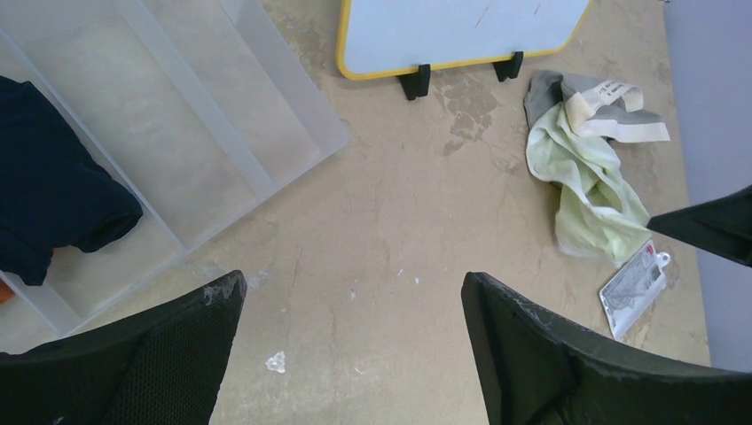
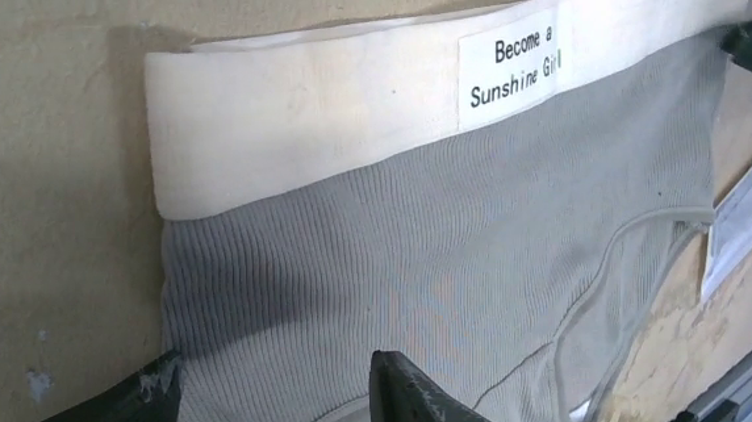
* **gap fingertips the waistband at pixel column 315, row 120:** 66 millimeters.
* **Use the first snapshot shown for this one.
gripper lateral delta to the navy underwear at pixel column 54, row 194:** Left: 167 millimeters.
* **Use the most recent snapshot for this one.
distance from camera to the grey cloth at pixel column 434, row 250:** 199 millimeters.
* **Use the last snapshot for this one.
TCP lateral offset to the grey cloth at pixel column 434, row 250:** Right: 50 millimeters.
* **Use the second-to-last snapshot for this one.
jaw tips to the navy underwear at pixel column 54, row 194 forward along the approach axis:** 62 millimeters.
